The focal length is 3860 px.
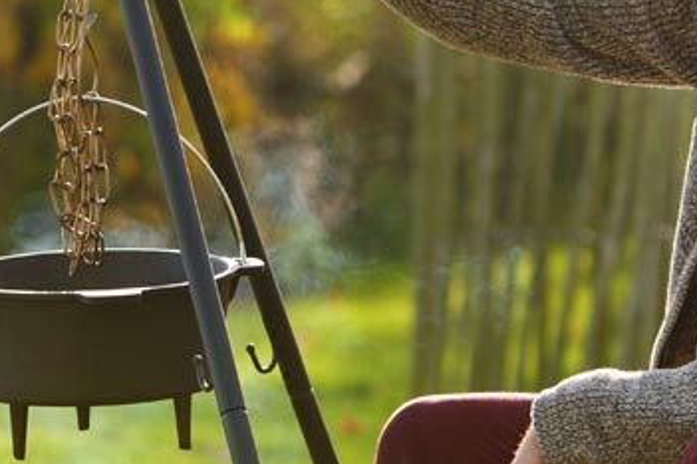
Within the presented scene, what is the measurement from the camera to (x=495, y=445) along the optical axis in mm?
5082

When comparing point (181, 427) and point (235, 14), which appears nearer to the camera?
point (181, 427)

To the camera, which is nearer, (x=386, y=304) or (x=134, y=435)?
(x=134, y=435)

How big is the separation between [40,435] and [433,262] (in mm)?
1894

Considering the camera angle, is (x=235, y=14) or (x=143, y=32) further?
(x=235, y=14)

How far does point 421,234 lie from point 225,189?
270 inches

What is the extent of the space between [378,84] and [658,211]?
10.7m

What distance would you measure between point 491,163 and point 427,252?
49 centimetres

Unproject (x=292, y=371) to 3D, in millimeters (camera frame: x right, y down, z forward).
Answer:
(-67, 168, 4615)

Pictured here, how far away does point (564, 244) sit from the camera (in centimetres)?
1133

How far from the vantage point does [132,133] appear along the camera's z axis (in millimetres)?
16562

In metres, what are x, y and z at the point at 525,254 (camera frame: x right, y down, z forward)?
(0.54, 0.07, 11.84)

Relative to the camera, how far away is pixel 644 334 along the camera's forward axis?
35.0 ft

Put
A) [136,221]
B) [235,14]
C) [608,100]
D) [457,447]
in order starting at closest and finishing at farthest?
[457,447] < [608,100] < [235,14] < [136,221]

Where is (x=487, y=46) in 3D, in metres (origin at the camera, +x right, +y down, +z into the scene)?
(0.19, -0.26, 5.35)

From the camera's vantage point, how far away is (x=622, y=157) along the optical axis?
10.8m

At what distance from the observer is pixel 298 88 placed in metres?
22.2

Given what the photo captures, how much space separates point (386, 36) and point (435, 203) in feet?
33.5

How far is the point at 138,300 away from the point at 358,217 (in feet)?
52.6

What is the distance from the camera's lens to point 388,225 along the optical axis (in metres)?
20.1

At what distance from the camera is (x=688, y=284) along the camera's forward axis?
5.10 meters

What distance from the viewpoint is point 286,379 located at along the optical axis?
15.3ft

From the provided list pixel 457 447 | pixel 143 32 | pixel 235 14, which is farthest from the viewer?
pixel 235 14
